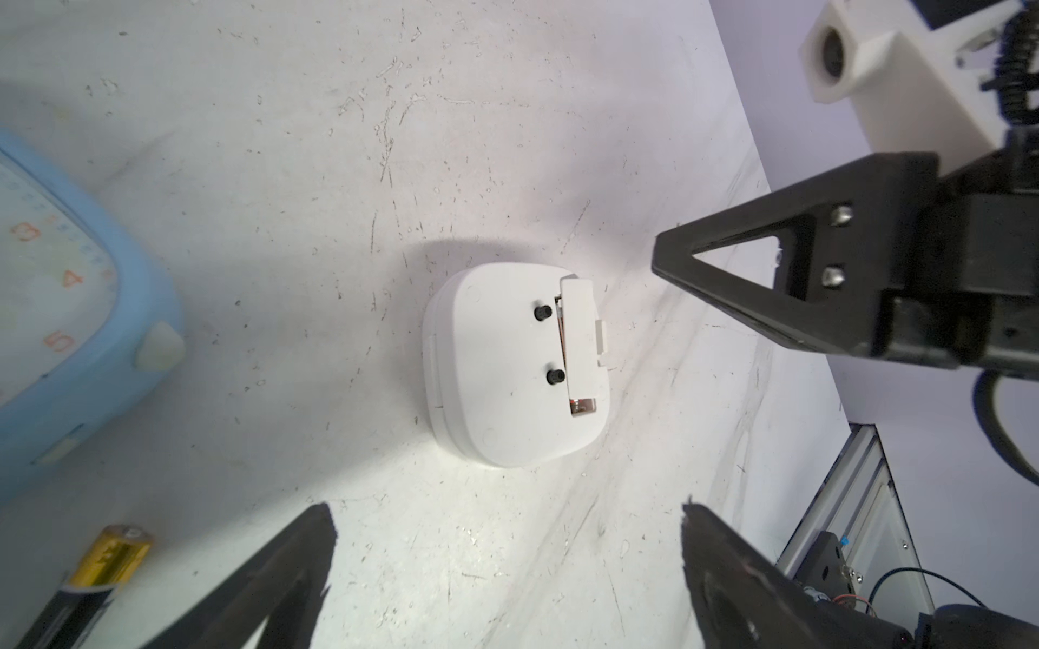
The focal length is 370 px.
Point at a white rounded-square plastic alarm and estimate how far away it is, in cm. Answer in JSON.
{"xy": [514, 332], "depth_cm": 17.0}
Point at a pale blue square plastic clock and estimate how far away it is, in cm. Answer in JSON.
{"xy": [92, 318], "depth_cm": 10.0}
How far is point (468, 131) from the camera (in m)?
0.224
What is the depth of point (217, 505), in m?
0.134
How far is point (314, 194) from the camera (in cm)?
17.1
